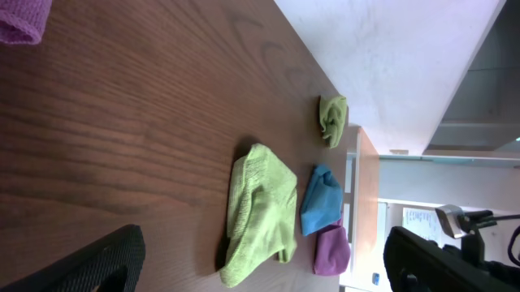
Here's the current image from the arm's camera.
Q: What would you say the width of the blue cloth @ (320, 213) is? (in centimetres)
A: 8.9 centimetres
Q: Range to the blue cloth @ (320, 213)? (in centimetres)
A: 61.3 centimetres
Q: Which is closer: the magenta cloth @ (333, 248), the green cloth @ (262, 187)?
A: the green cloth
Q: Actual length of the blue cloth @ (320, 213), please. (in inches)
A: 6.3 inches
